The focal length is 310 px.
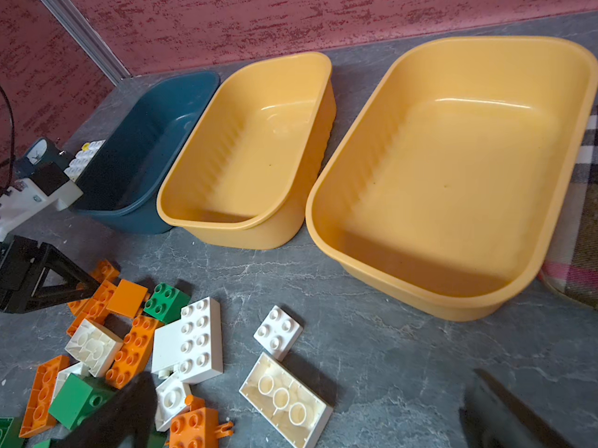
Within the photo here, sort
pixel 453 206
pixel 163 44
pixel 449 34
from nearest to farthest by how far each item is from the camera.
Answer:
pixel 453 206
pixel 449 34
pixel 163 44

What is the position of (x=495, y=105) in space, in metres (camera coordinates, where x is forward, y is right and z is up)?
(0.313, 0.200, 0.113)

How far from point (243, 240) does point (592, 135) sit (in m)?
0.292

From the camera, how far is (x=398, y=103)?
1.082ft

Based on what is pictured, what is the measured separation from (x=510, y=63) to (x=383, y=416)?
30.4 cm

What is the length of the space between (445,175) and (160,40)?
663mm

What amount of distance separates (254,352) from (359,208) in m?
0.159

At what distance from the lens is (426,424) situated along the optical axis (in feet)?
0.694

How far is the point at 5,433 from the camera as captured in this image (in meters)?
0.313

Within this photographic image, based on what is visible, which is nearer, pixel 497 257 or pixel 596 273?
pixel 596 273

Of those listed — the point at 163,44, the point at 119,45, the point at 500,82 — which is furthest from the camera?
the point at 119,45

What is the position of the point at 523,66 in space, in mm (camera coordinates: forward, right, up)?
(278, 204, 133)

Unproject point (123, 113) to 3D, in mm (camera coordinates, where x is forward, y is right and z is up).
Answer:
(659, -367, 218)

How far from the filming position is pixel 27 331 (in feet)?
1.341

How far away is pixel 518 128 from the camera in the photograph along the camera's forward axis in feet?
0.965

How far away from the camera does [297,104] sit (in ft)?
1.436

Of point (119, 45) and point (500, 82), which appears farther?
point (119, 45)

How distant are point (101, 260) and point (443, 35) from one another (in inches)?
20.92

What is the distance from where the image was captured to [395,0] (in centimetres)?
43.7

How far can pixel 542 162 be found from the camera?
0.879 ft

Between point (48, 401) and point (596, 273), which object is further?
point (48, 401)

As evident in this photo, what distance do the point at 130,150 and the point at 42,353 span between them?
27.5 cm

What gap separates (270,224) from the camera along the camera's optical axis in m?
0.283
